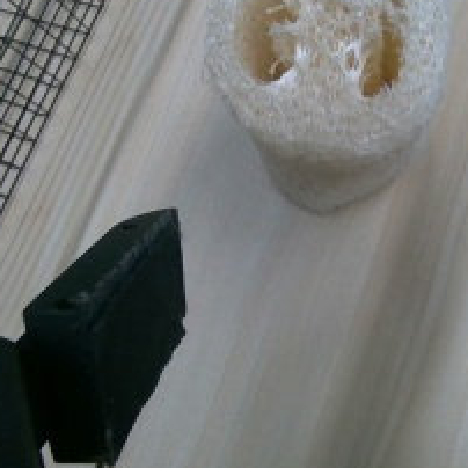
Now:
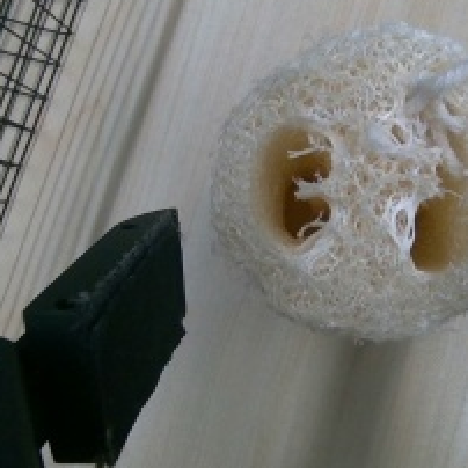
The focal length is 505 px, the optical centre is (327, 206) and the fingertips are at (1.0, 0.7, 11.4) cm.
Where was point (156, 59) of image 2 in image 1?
[183, 3]
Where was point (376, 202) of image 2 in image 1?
[329, 40]
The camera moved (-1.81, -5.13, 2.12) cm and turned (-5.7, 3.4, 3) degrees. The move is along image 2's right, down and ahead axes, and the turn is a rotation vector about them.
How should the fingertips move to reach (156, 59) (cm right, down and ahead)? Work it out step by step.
In image 1: (183, 3)
Lens distortion: small
With the camera's turn undone = (183, 3) rotated by (5.7, -3.4, -3) degrees = (130, -54)
Disparity in y = -54 - 59 = -113 px
Pixels from centre = -54 - 206 = -260 px
Depth = (focal length · move down - pixels from centre · move ahead) / disparity = (505 · (-5.13) - (-260) · 2.12) / (-113) = (-2590.65 - (-551.2)) / (-113) = -2039.45 / (-113) = 18.0 cm
Right of the camera = (x - centre x) · depth / focal length = (156 - 327) · 18.0 / 505 = -6.1 cm
Down from the camera = (y - centre y) · depth / focal length = (59 - 206) · 18.0 / 505 = -5.2 cm
Offset = (right, down, depth) - fingertips = (-6.1, -5.2, 18.0) - (1.0, 0.7, 11.4) = (-7.1, -5.9, 6.6) cm
Is that point where the fingertips would close? no
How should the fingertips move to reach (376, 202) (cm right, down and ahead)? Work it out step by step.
In image 1: (329, 40)
Lens distortion: small
With the camera's turn undone = (329, 40) rotated by (5.7, -3.4, -3) degrees = (288, -17)
Disparity in y = -17 - 202 = -219 px
Pixels from centre = -17 - 206 = -223 px
Depth = (focal length · move down - pixels from centre · move ahead) / disparity = (505 · (-5.13) - (-223) · 2.12) / (-219) = (-2590.65 - (-472.76)) / (-219) = -2117.89 / (-219) = 9.7 cm
Right of the camera = (x - centre x) · depth / focal length = (376 - 327) · 9.7 / 505 = 0.9 cm
Down from the camera = (y - centre y) · depth / focal length = (202 - 206) · 9.7 / 505 = -0.1 cm
Offset = (right, down, depth) - fingertips = (0.9, -0.1, 9.7) - (1.0, 0.7, 11.4) = (-0.1, -0.8, -1.7) cm
Is that point where the fingertips would close? maybe
